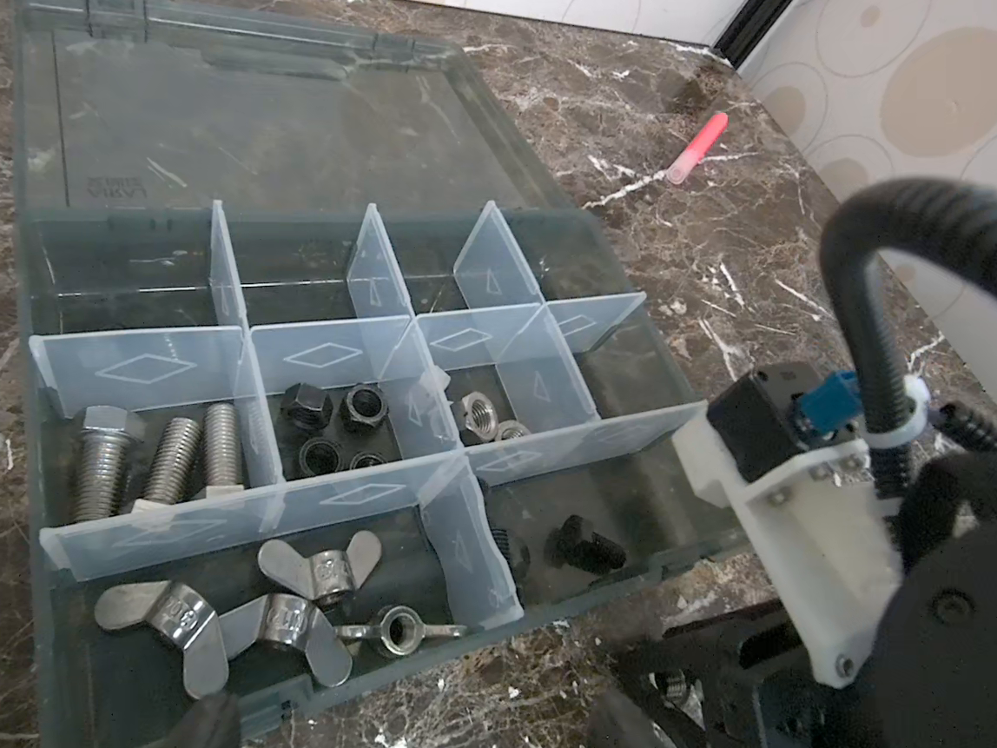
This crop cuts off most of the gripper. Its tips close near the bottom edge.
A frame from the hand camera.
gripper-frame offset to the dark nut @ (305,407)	Left: 4.5cm, then down: 3.3cm, then forward: 17.0cm.
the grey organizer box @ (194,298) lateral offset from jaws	Left: 10.4cm.
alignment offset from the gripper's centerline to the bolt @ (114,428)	Left: 11.2cm, then down: 2.4cm.
